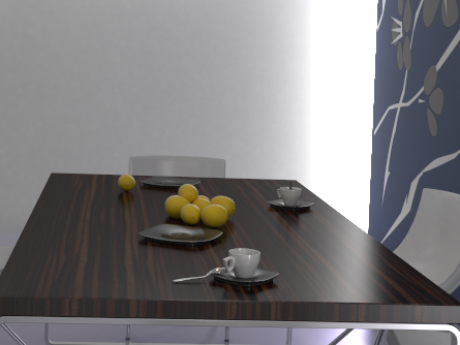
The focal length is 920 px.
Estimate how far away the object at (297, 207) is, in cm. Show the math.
Opposite edges: (268, 204), (311, 206)
Real span ≈ 16.3 cm
Span in the image = √((311 - 268)² + (206 - 204)²) = 43 px
Depth = focal length × real span / span in the image = 920 × 16.3 / 43 = 348.7 cm
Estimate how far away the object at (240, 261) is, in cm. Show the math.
Opposite edges: (223, 262), (259, 262)
Real span ≈ 9.1 cm
Span in the image = 259 - 223 = 36 px
Depth = focal length × real span / span in the image = 920 × 9.1 / 36 = 232.6 cm
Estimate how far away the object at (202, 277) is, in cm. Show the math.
Opposite edges: (174, 283), (226, 268)
Real span ≈ 13.6 cm
Span in the image = √((226 - 174)² + (283 - 268)²) = 54 px
Depth = focal length × real span / span in the image = 920 × 13.6 / 54 = 231.7 cm
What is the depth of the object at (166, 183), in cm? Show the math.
Opposite edges: (139, 183), (200, 183)
Real span ≈ 26.0 cm
Span in the image = 200 - 139 = 61 px
Depth = focal length × real span / span in the image = 920 × 26.0 / 61 = 392.1 cm
